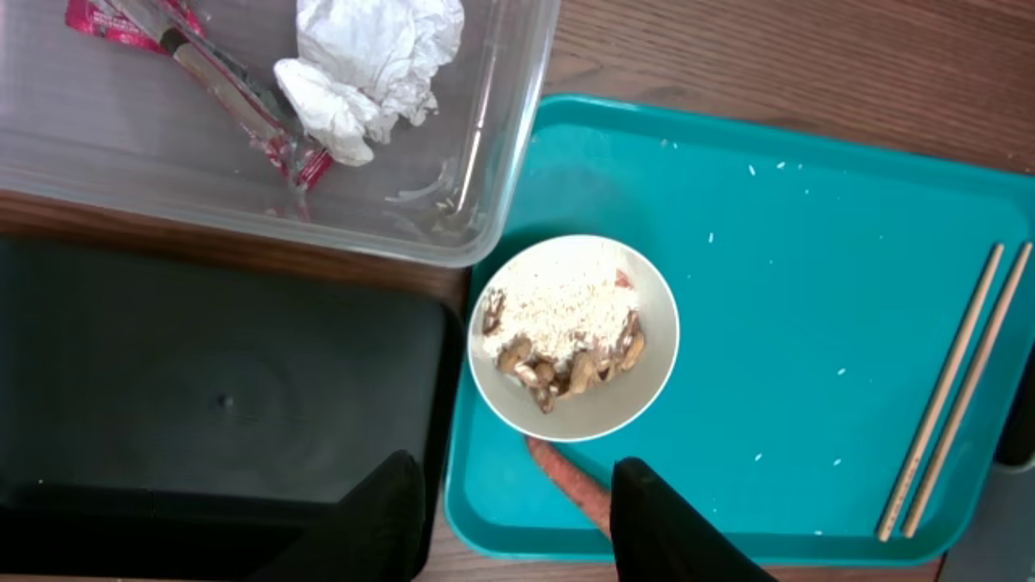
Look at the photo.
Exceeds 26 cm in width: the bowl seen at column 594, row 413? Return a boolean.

false

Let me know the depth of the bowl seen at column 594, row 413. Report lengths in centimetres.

31.7 cm

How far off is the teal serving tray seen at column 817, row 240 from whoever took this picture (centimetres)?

35.1 cm

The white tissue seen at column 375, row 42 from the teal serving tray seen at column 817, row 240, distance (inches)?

11.8 in

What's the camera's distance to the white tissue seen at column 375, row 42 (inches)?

9.9 in

